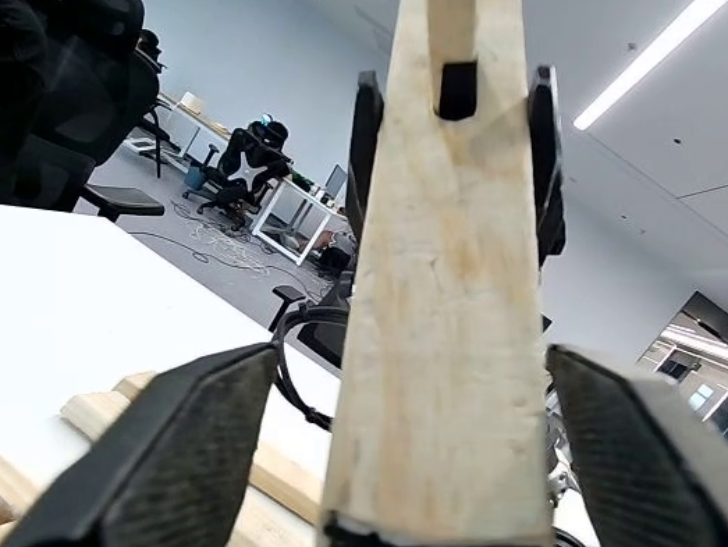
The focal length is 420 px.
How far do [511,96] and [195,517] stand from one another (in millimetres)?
123

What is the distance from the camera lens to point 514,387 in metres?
0.078

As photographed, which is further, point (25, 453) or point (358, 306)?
point (25, 453)

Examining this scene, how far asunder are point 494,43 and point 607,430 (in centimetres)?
11.5

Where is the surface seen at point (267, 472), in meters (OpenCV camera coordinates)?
(-0.085, 0.177, 0.368)

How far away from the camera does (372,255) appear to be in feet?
0.331

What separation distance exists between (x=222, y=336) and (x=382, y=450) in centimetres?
57.6

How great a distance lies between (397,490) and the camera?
73 mm

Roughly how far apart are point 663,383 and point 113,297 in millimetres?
596

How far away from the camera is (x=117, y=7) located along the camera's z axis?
1118 millimetres

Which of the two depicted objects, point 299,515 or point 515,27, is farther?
point 299,515

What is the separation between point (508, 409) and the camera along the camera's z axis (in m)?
0.076

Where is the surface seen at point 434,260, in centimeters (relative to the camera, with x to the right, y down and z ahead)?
(1.6, -0.3, 9.5)

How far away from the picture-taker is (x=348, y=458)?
78 mm

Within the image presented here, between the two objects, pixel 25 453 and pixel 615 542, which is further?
pixel 25 453

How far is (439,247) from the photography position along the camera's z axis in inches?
3.81

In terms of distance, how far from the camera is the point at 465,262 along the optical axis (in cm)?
9.3

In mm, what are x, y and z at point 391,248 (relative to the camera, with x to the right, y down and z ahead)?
(7, -6, 99)

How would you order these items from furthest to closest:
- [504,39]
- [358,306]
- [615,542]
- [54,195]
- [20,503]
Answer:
[54,195] → [20,503] → [504,39] → [358,306] → [615,542]

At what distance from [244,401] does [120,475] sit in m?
0.029

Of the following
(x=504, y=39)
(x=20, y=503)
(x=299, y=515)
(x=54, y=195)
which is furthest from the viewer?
(x=54, y=195)

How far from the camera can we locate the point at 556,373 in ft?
0.279

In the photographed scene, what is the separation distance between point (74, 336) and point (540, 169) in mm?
470
